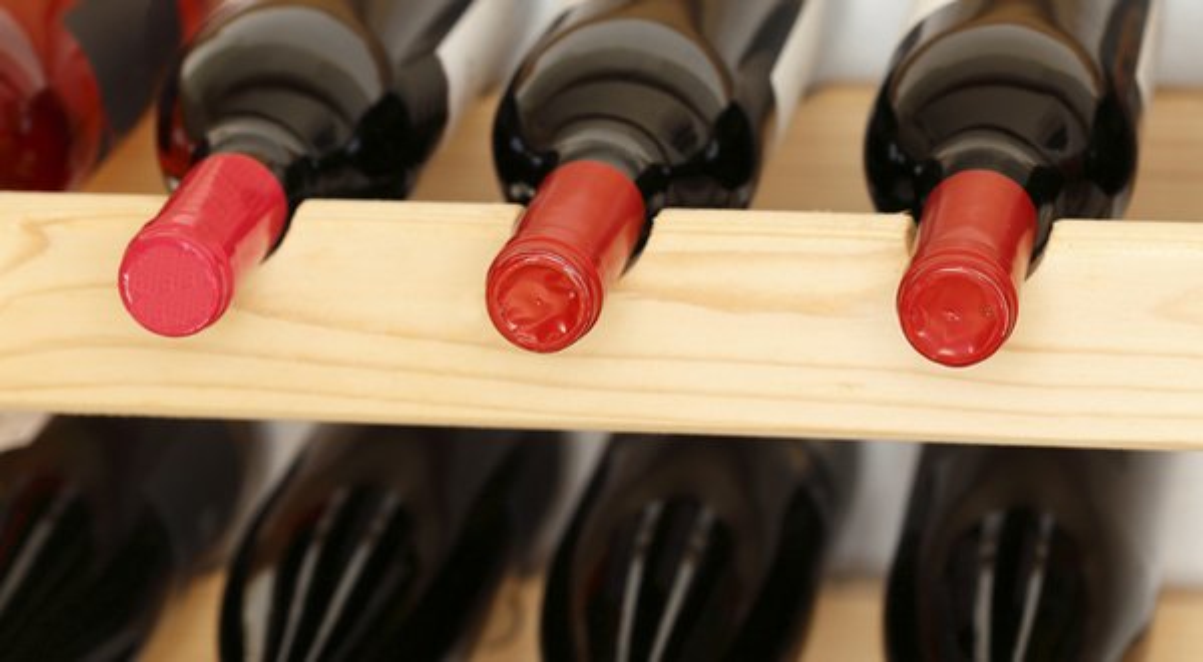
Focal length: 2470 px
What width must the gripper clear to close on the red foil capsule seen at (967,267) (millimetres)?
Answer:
27
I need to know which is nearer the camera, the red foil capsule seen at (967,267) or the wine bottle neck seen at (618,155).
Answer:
red foil capsule
